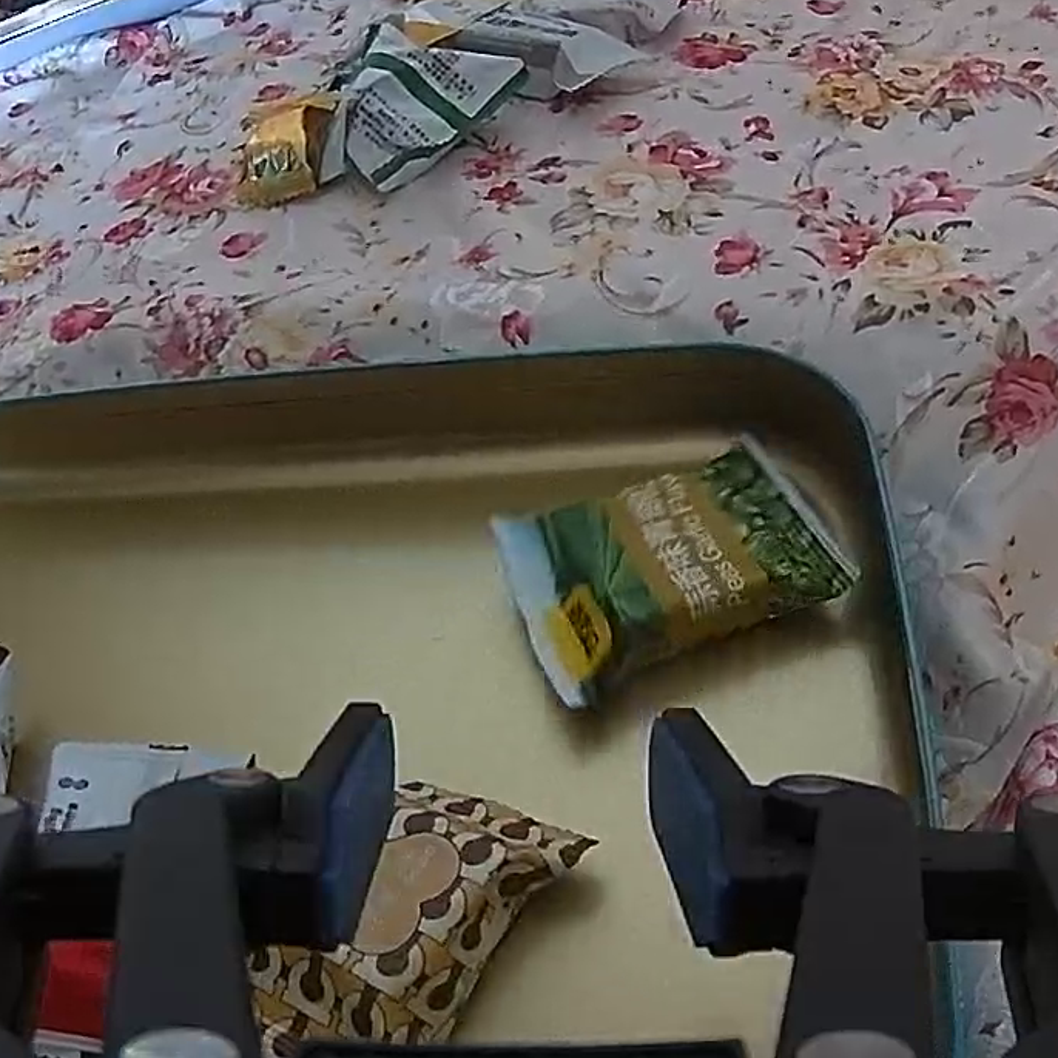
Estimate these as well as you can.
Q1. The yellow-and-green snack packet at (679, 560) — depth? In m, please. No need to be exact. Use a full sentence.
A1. The range from the camera to the yellow-and-green snack packet at (679, 560) is 0.26 m.

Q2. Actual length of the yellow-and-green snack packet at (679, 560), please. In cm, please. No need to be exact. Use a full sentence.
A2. The estimate for the length of the yellow-and-green snack packet at (679, 560) is 7 cm.

